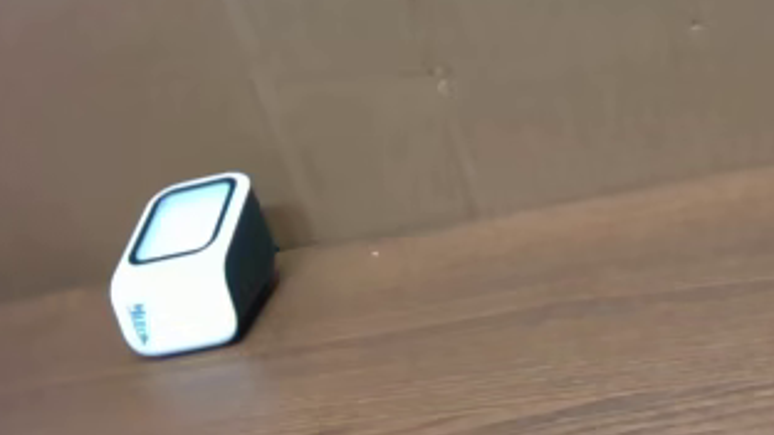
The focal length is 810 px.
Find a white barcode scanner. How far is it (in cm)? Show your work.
Position in the image: (196, 270)
Edges: (113, 286), (274, 245)
Apparent span = sqrt((274 - 113)^2 + (286 - 245)^2) = 166 px
True span: about 12.0 cm
Depth = focal length * true span / apparent span = 810 * 12.0 / 166 = 58.6 cm
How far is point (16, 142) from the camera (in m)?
0.704
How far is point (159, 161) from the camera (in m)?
0.689
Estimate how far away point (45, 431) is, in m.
0.526
